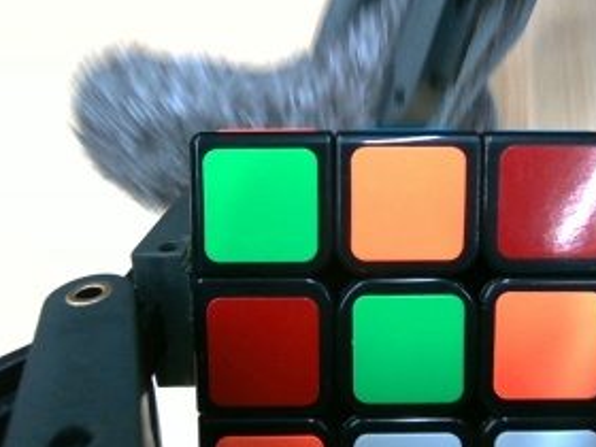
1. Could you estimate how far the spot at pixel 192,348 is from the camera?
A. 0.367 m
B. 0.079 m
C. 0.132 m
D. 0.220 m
B
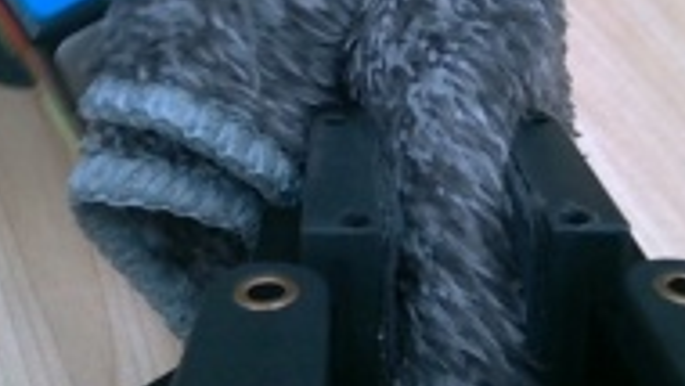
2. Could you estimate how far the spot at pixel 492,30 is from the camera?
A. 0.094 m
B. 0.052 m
A
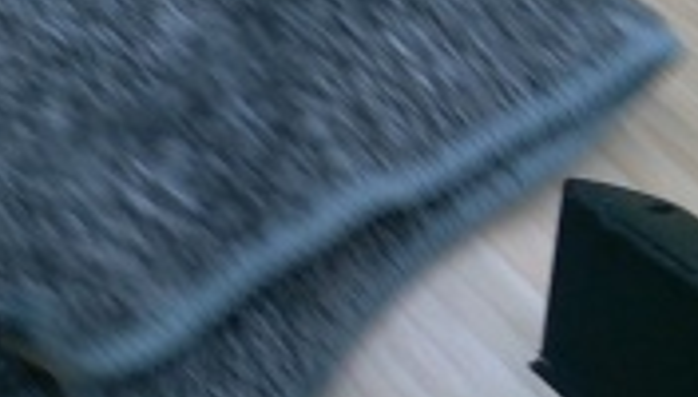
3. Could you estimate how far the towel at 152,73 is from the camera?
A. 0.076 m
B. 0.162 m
B
